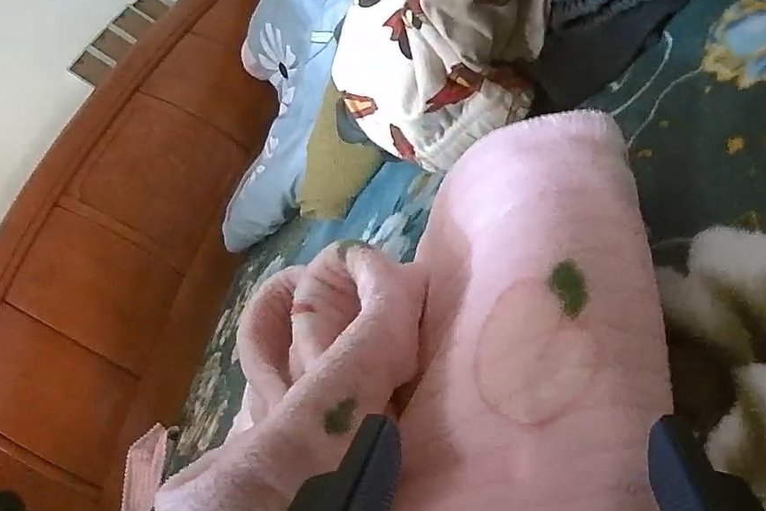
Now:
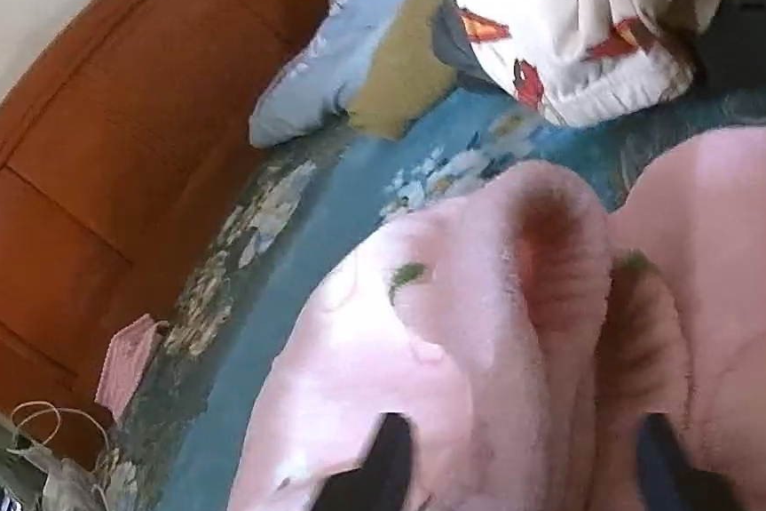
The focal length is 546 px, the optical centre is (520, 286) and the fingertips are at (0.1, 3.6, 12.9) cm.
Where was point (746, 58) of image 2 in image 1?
[584, 69]
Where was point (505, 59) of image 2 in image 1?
[383, 127]
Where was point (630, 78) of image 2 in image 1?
[477, 116]
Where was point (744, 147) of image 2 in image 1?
[513, 149]
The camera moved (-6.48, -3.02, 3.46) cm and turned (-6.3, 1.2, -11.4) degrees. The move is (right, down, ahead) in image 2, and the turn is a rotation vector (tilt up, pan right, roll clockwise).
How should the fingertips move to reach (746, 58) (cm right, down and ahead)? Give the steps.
Same point in image 1: (584, 69)
Lens distortion: too large to triangulate
Depth ≈ 25.9 cm
Right of the camera ≈ 12.3 cm
Down from the camera ≈ -12.3 cm
Offset = (right, down, depth) - fingertips = (12.3, -12.3, 25.9) - (0.1, 3.6, 12.9) = (12.2, -15.9, 13.0) cm
If I closed now, would that point be between the fingertips? no
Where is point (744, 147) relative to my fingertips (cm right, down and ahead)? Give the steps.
Same point in image 1: (513, 149)
Lens distortion: too large to triangulate
Depth ≈ 15.4 cm
Right of the camera ≈ 6.9 cm
Down from the camera ≈ -4.2 cm
Offset = (right, down, depth) - fingertips = (6.9, -4.2, 15.4) - (0.1, 3.6, 12.9) = (6.8, -7.8, 2.5) cm
If I closed now, would that point be between the fingertips? no
